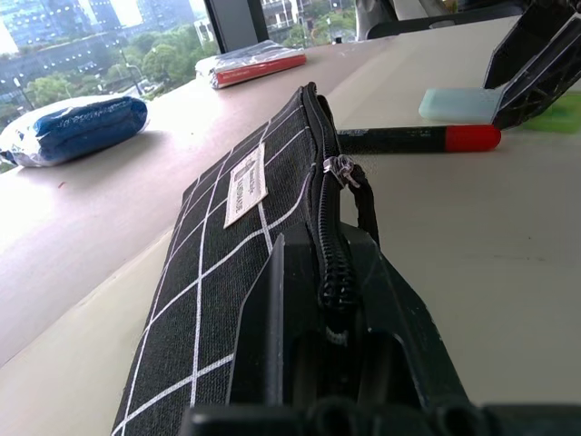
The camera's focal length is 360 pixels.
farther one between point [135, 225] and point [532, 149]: Point [135, 225]
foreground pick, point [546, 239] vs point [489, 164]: Point [546, 239]
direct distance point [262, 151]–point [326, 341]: 136 millimetres
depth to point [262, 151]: 185 millimetres
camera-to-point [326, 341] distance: 64 millimetres
